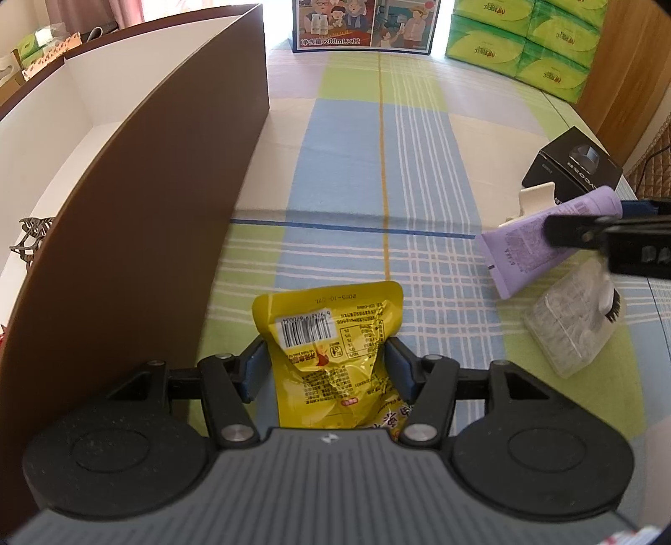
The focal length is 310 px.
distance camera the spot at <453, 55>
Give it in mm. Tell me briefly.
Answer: 395 millimetres or so.
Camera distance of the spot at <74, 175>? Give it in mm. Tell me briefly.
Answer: Its depth is about 226 millimetres.
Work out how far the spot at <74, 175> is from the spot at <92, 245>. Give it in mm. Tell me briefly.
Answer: Around 260 millimetres.
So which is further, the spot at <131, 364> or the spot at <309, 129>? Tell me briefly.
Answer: Farther: the spot at <309, 129>
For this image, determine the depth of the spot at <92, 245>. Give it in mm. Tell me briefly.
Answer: Depth: 71 millimetres.
